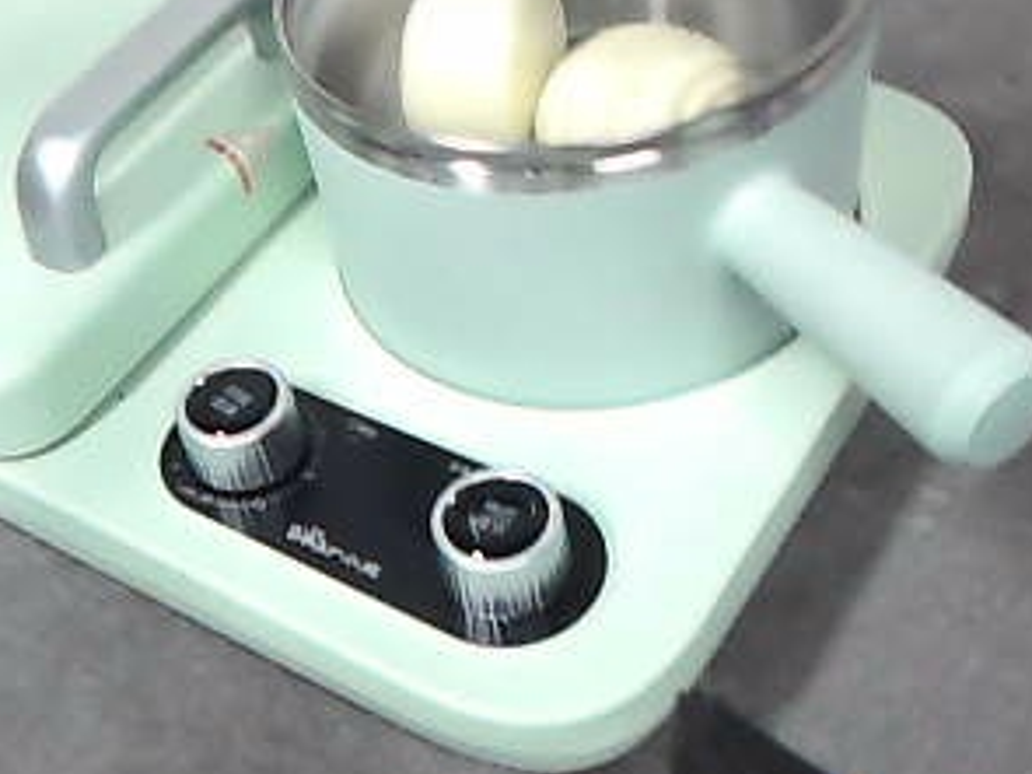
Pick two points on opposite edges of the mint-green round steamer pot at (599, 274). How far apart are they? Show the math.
Physical size ≈ 14.9 cm
Opposite edges: (347, 294), (865, 91)
Apparent size = sqrt((865 - 347)^2 + (294 - 91)^2) = 556 px
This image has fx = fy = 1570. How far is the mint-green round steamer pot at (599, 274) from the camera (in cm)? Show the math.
Depth = focal length * physical size / apparent size = 1570 * 14.9 / 556 = 42.1 cm
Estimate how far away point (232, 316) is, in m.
0.485
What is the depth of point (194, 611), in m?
0.437
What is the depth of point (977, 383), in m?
0.330
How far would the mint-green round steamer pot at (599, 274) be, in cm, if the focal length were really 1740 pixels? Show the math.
Depth = focal length * physical size / apparent size = 1740 * 14.9 / 556 = 46.6 cm
